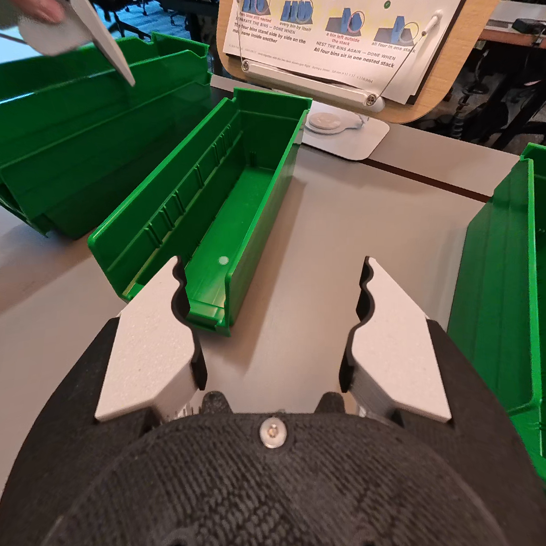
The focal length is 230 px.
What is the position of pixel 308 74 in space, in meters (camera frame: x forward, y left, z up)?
(0.306, -0.047, 0.265)

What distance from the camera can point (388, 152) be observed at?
41.3 cm

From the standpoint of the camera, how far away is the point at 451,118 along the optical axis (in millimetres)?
1941

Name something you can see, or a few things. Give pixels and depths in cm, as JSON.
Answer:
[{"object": "single green bin", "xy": [230, 212], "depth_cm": 31.8}, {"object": "instruction sheet", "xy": [325, 44], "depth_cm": 29.4}, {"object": "grey table", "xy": [354, 236], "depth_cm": 30.1}]

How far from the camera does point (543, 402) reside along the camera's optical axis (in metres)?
0.194

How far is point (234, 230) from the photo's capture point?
30.0 cm

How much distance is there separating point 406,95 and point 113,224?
1.139 ft

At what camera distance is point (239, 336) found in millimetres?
225

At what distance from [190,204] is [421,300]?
273 millimetres

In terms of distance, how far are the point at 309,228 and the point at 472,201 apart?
0.850ft

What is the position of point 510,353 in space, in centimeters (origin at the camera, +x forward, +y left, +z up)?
(13.6, -14.0, -4.8)

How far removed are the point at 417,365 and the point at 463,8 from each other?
1.249 feet

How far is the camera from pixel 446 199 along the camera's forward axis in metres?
0.346

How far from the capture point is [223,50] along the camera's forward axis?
1.134 ft

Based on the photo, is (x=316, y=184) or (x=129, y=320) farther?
(x=316, y=184)

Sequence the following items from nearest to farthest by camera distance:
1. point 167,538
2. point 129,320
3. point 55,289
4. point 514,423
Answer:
point 167,538, point 129,320, point 514,423, point 55,289

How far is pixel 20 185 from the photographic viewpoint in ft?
0.692

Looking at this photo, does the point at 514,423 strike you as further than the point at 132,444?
Yes
